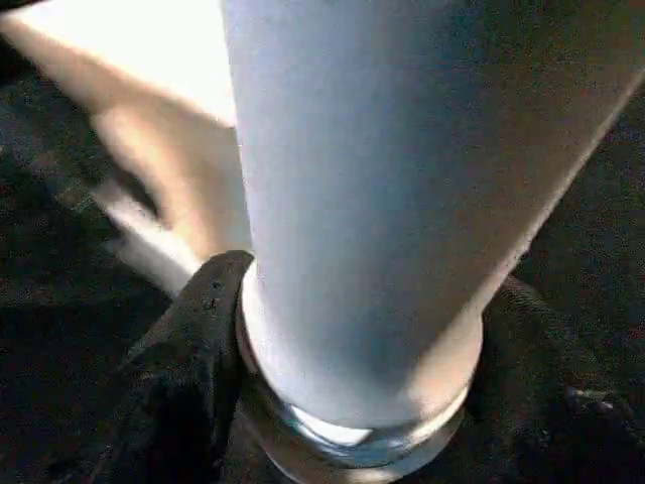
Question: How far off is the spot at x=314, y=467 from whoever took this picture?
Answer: 9 cm or so.

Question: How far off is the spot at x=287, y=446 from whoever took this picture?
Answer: 9 cm or so.

